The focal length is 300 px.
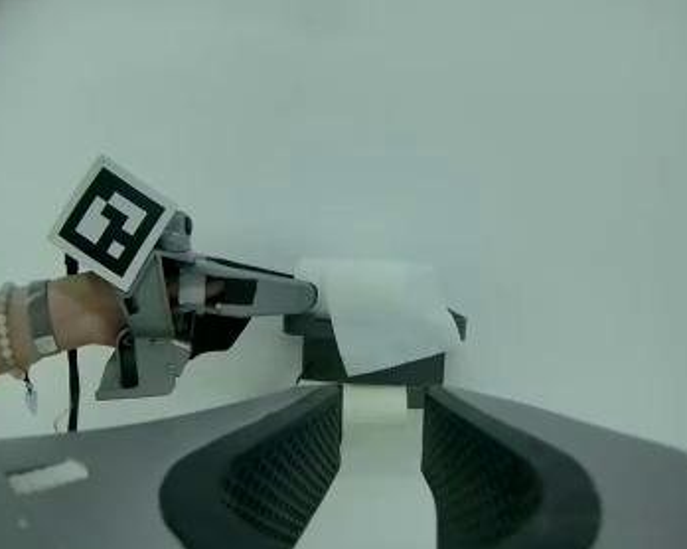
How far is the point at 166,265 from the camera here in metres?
0.205

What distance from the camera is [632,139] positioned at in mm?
295

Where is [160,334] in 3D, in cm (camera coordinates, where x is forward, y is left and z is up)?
(19.4, 12.6, -4.3)

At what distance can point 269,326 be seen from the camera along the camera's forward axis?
0.342 meters

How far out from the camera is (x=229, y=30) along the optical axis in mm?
361

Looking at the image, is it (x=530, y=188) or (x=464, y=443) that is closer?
(x=464, y=443)

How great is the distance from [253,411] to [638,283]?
1.541ft

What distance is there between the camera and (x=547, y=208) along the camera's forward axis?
1.024ft

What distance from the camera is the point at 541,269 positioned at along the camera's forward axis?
0.310m

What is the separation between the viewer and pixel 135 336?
18.6 centimetres

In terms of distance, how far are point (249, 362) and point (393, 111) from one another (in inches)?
13.78

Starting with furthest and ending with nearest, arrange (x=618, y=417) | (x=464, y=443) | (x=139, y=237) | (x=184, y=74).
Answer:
(x=184, y=74), (x=618, y=417), (x=139, y=237), (x=464, y=443)

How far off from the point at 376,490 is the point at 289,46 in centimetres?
58.4

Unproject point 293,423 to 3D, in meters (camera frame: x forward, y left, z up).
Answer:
(0.084, 0.015, -0.043)

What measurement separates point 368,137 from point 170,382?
0.320 metres

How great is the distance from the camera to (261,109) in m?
0.352

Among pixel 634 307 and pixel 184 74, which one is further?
pixel 184 74

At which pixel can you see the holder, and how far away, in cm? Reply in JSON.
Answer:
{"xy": [395, 372], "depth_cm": 28.8}
